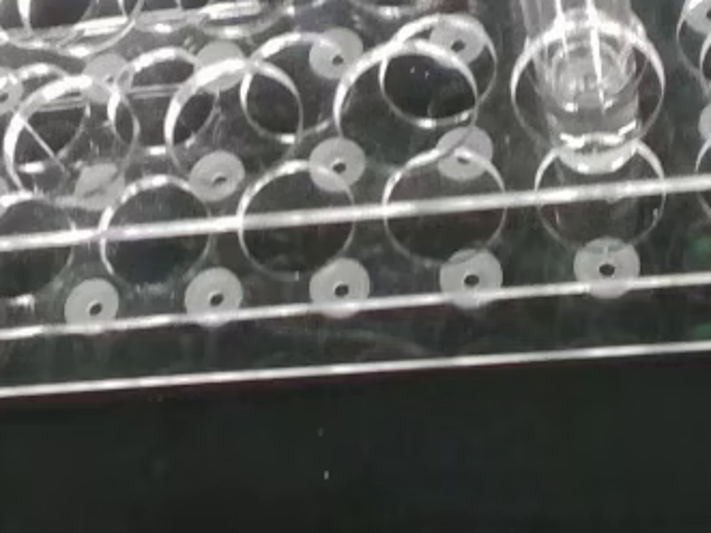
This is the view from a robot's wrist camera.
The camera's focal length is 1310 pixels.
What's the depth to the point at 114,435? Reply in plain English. 0.244 meters.
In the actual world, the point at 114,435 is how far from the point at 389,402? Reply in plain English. Straight line: 0.052 meters.
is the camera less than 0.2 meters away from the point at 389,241 No.
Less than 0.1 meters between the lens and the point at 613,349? No.
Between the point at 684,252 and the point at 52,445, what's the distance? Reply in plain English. Around 0.120 meters, point to point.
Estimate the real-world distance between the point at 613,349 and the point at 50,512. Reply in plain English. approx 0.105 meters
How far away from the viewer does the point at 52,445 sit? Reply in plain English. The camera is 0.246 meters from the point at 52,445.
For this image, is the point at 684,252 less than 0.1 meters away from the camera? No.
